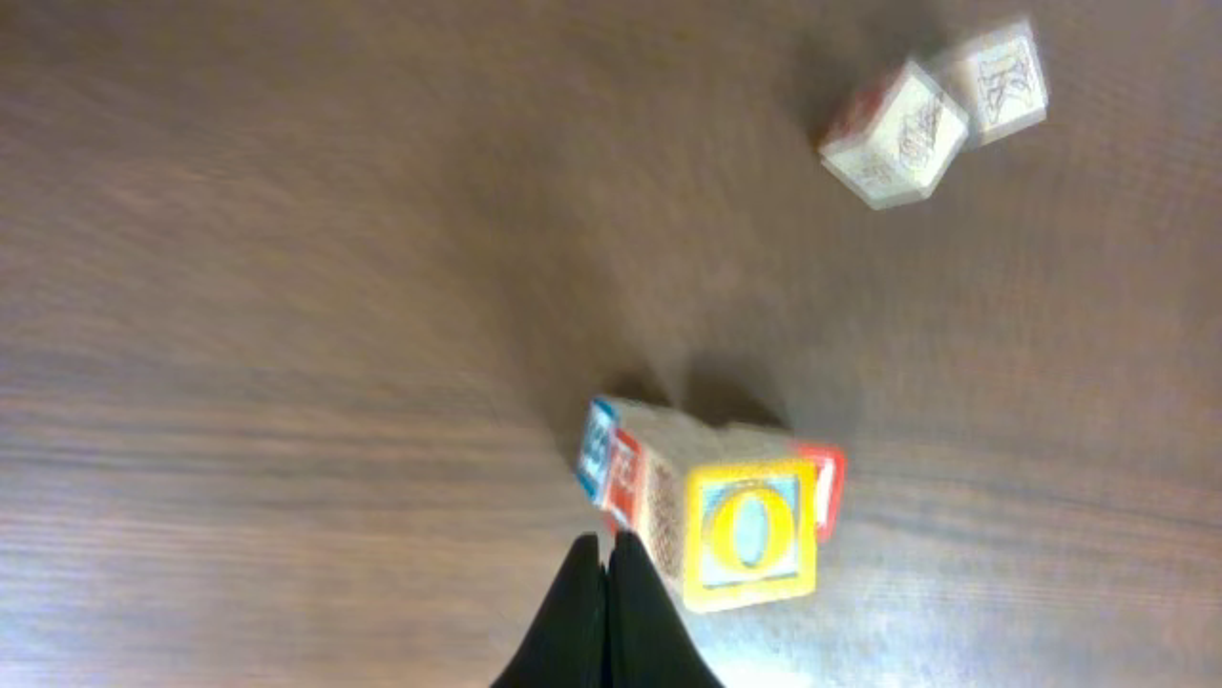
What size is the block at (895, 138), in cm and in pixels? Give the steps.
Real size ≈ 4.3 cm
Opposite edges: (854, 97), (938, 181)
Apparent size = √((938 − 854)² + (181 − 97)²) = 119 px
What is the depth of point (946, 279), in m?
0.25
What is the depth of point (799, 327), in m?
0.23
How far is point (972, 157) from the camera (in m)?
0.25
